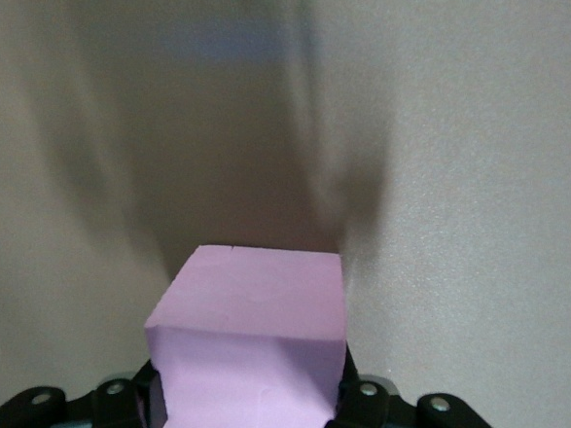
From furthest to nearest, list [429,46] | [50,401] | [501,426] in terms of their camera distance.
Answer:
[501,426], [429,46], [50,401]

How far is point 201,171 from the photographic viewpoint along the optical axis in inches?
6.21

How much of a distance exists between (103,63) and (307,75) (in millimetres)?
80

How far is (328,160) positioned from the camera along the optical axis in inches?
5.89

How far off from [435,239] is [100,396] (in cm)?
13.2

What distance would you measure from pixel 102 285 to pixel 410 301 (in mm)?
148

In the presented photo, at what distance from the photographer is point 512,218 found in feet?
0.486

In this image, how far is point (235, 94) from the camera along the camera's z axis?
14.5cm

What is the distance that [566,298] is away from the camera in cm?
15.7

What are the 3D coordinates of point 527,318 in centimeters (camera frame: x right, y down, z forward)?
(10.5, 4.5, 16.3)

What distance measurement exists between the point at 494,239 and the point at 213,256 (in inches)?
4.52

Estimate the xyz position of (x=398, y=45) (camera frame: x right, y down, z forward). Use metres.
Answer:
(0.039, -0.059, 0.132)

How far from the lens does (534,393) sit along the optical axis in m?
0.176

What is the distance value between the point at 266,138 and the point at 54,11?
0.305 ft

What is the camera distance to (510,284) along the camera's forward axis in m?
0.158

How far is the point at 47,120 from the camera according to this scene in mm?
158

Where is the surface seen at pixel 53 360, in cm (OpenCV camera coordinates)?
(-13.2, 8.3, 20.9)

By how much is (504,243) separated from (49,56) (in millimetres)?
197

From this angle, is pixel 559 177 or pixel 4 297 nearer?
pixel 559 177

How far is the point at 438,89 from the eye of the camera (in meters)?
0.135

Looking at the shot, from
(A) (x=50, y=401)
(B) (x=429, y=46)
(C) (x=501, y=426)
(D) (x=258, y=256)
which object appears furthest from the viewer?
(C) (x=501, y=426)

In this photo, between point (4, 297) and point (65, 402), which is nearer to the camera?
point (65, 402)
